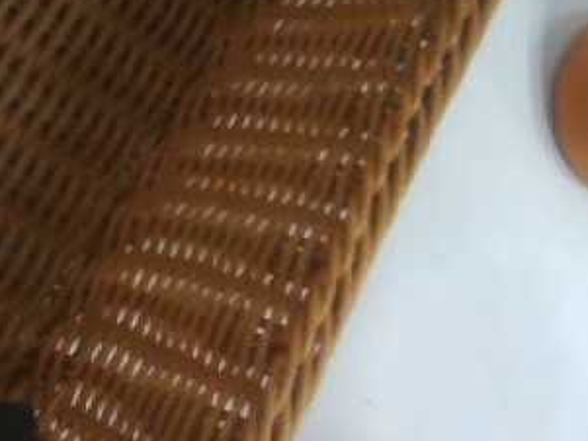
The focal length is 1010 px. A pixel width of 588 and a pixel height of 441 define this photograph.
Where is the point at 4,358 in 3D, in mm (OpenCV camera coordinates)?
(-77, 37, 275)

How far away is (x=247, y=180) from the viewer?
280 millimetres

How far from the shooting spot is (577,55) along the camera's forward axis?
44.7 centimetres

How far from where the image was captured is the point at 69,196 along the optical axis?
285 mm

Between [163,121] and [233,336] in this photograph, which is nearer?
[233,336]

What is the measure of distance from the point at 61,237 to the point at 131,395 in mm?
51

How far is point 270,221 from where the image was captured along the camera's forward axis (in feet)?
0.871

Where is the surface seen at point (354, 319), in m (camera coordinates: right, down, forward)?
(0.023, 0.037, 0.381)

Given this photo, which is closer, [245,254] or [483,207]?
[245,254]

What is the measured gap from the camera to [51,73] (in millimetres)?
282

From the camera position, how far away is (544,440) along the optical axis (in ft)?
1.471

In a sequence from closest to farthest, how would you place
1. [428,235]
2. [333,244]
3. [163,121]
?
[333,244]
[163,121]
[428,235]

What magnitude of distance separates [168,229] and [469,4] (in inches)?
4.08

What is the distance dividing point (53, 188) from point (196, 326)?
5.9 centimetres

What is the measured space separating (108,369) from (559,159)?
25.6cm

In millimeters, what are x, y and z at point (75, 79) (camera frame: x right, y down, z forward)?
(-60, -39, 286)

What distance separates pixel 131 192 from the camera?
29.6 cm

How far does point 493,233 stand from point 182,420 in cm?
21.7

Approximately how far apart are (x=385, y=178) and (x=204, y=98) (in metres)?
0.075

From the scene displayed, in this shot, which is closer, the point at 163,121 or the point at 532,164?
the point at 163,121

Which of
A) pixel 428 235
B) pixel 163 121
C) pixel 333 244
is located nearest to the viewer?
pixel 333 244

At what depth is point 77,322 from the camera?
281mm

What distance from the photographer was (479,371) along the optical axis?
42.3cm
